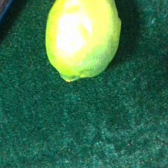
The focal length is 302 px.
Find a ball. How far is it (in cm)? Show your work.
Pixel: (83, 28)
Edge pixels: (45, 29), (120, 29)
Size in pixels = 120 − 45 = 75 px
Actual size ≈ 6.1 cm
Distance = focal length × actual size / size in pixels = 302 × 6.1 / 75 = 24.6 cm
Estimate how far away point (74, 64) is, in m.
0.241
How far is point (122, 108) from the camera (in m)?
0.308
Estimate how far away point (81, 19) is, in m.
0.233
